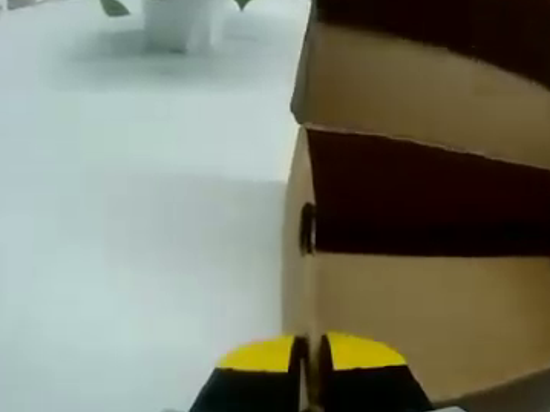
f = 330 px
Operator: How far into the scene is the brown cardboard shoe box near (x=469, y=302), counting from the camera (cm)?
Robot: 19.9 centimeters
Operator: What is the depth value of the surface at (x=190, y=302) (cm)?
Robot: 20.2 centimeters
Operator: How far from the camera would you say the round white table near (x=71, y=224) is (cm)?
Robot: 22.9 centimeters
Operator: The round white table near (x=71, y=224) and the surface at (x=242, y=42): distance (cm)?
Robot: 43.1 centimeters
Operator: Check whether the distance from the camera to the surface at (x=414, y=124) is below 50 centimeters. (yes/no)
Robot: yes
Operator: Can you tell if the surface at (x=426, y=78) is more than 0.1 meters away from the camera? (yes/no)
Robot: yes
